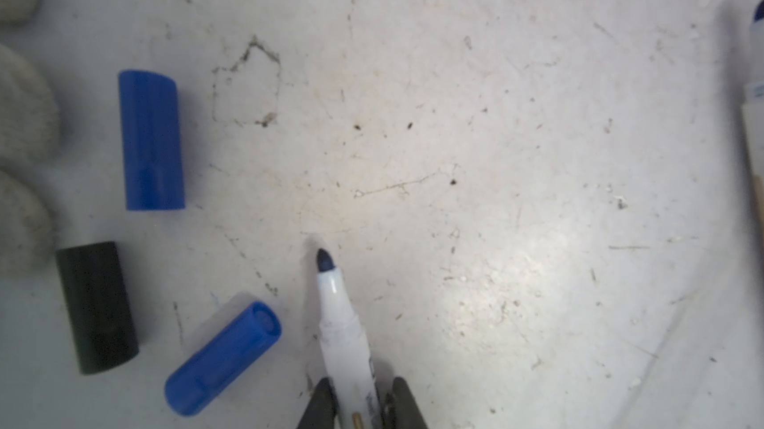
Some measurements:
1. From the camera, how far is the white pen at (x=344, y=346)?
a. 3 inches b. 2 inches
a. 3 inches
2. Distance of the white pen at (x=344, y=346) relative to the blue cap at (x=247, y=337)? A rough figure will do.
1 inch.
